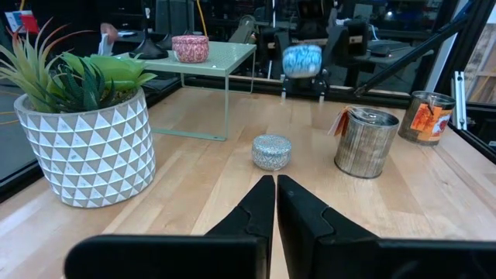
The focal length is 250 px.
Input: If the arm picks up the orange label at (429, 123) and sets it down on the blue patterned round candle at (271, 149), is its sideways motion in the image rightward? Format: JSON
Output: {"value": "no"}
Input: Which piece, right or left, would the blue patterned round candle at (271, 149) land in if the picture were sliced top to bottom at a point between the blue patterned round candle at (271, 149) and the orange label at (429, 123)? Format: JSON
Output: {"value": "left"}
